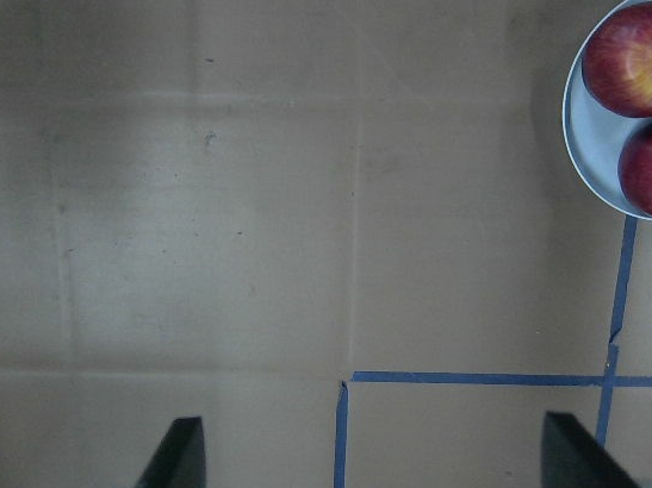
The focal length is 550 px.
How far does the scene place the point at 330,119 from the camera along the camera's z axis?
44.3cm

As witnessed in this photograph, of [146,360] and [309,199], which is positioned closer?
[309,199]

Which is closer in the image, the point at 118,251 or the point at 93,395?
the point at 118,251

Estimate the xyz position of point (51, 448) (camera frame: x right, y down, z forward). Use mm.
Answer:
(-252, 188, 516)

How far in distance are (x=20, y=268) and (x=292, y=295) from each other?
0.233m

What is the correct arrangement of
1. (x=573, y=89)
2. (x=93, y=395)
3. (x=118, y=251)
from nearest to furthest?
1. (x=573, y=89)
2. (x=118, y=251)
3. (x=93, y=395)

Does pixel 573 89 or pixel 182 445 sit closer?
pixel 182 445

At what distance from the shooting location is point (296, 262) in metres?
0.471

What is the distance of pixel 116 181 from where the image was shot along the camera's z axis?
45.6 centimetres

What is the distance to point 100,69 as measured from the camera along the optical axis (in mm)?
436

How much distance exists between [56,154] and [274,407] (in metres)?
0.287

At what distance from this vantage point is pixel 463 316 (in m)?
0.480

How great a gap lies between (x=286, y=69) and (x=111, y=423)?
13.83 inches

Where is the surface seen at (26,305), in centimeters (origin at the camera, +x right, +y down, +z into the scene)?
(-25.9, 5.3, 48.3)

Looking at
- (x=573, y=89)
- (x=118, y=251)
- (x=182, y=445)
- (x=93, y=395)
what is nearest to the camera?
(x=182, y=445)

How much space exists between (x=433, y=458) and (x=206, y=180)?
324 mm

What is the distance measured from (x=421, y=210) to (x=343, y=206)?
6.5 cm

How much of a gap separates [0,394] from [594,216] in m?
0.544

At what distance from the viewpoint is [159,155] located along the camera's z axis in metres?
0.451

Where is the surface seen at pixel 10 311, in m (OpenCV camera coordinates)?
(-0.275, 0.059, 0.484)

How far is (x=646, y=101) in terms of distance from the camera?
0.371 metres

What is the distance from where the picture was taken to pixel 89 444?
0.514 metres

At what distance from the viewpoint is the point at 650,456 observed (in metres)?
0.511
